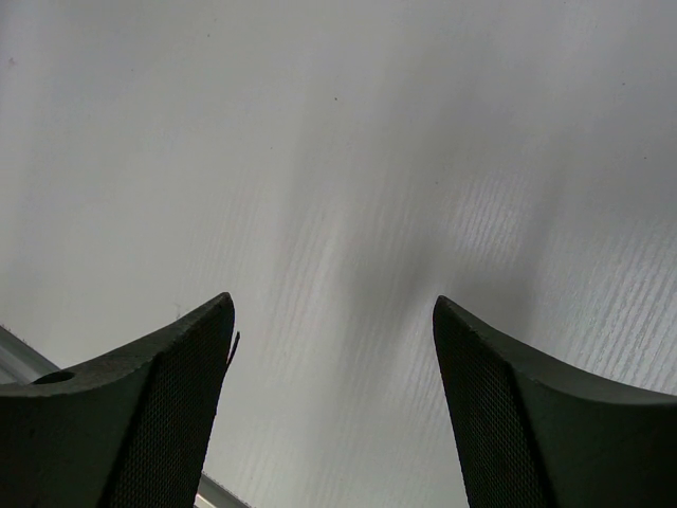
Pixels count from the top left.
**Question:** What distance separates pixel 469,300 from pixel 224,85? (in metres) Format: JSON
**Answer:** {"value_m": 0.182}

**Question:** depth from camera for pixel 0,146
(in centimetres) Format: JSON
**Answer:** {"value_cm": 34.3}

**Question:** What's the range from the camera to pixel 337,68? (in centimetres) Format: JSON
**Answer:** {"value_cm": 21.1}

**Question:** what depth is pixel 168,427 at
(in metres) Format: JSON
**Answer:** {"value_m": 0.091}

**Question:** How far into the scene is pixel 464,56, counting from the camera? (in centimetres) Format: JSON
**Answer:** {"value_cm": 18.4}

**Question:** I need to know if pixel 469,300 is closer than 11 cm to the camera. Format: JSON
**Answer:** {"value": false}

